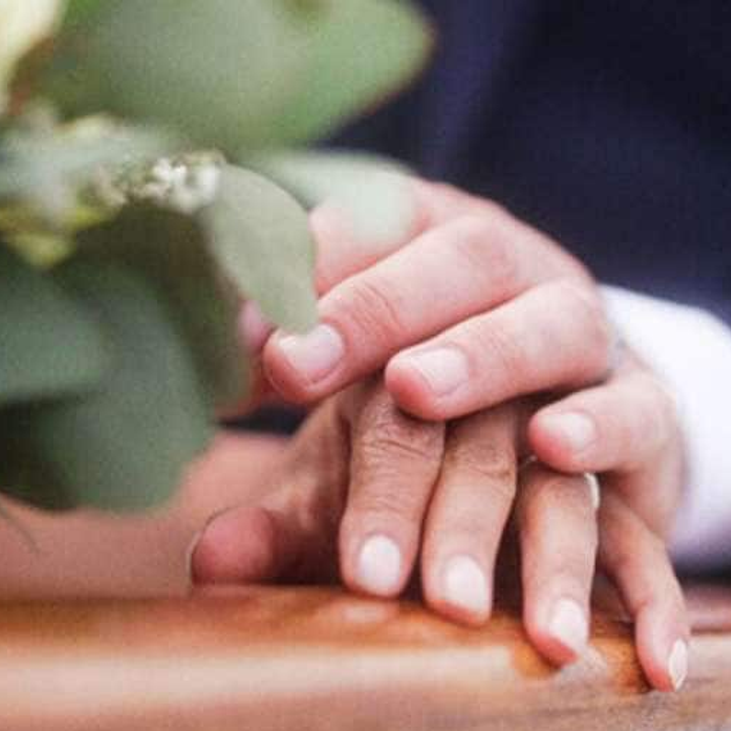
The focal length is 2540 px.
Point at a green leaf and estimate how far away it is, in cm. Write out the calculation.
Pixel: (111, 417)
Edges: (48, 506), (166, 313)
Size in the image = √((166 − 48)² + (506 − 313)²) = 226 px
True size ≈ 3.9 cm
Depth = focal length × true size / size in the image = 2540 × 3.9 / 226 = 43.8 cm
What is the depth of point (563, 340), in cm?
64.3
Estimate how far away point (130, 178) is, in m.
0.444
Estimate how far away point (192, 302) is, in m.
0.447
